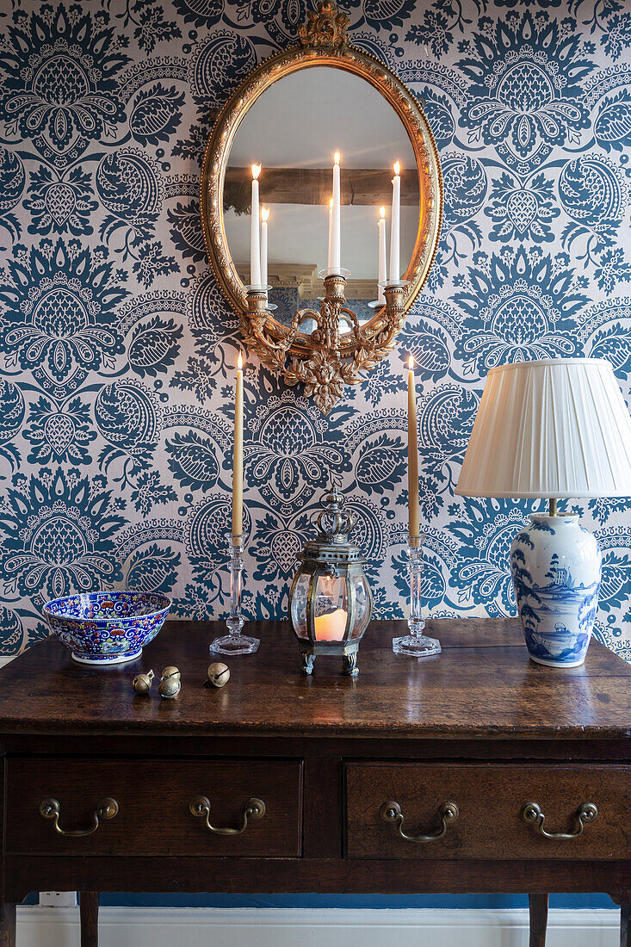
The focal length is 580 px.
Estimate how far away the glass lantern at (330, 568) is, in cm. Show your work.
Opposite edges: (334, 485), (334, 655)
Real span ≈ 33.9 cm
Span in the image = 655 - 485 = 170 px
Depth = focal length · real span / span in the image = 580 · 33.9 / 170 = 115.7 cm
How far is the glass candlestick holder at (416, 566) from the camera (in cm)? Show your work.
Opposite edges: (409, 536), (428, 655)
Real span ≈ 27.4 cm
Span in the image = √((428 - 409)² + (655 - 536)²) = 121 px
Depth = focal length · real span / span in the image = 580 · 27.4 / 121 = 131.3 cm
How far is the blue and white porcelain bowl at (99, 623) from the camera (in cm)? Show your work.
Opposite edges: (42, 612), (171, 607)
Real span ≈ 26.2 cm
Span in the image = √((171 - 42)² + (612 - 607)²) = 129 px
Depth = focal length · real span / span in the image = 580 · 26.2 / 129 = 117.8 cm
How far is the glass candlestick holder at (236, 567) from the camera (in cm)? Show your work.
Opposite edges: (242, 535), (222, 654)
Real span ≈ 27.4 cm
Span in the image = √((242 - 222)² + (654 - 535)²) = 121 px
Depth = focal length · real span / span in the image = 580 · 27.4 / 121 = 131.3 cm
